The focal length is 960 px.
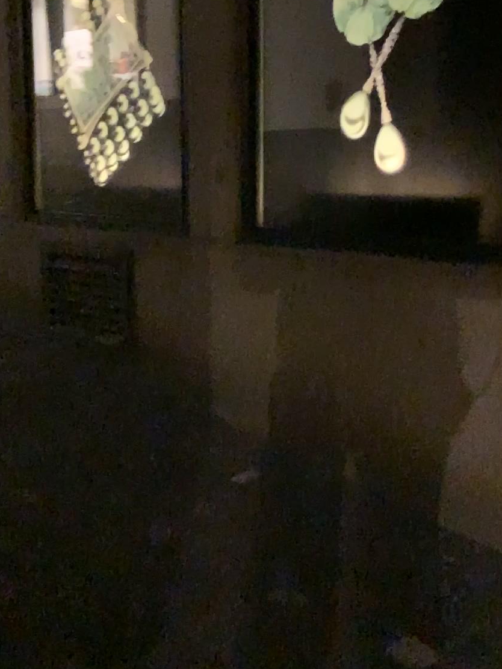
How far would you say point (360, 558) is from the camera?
2655mm

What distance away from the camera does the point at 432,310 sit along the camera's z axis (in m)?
2.77

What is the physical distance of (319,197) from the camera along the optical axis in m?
3.14

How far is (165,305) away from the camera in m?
3.66

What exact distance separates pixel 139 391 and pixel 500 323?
163 cm

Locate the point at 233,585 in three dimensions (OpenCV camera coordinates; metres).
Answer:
(-0.04, 0.64, 2.51)

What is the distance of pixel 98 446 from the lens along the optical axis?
328cm

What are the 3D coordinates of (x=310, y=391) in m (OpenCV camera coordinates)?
(0.20, 0.19, 3.17)

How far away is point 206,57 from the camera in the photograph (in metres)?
3.39

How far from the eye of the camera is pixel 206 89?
3.41 m

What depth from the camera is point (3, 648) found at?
222 cm

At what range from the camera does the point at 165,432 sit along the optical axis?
342cm

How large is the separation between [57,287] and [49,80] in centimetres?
96

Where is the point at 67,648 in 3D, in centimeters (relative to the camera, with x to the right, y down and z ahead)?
(-41, 69, 221)

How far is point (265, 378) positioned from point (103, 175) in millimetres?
1300
